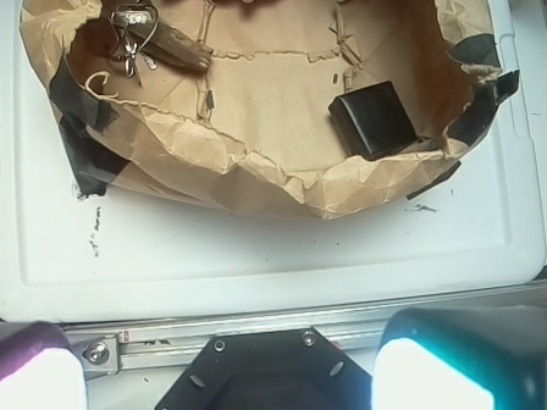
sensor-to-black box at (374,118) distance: 281 mm
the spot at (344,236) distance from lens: 304 mm
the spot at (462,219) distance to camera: 315 mm
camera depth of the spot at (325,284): 299 mm
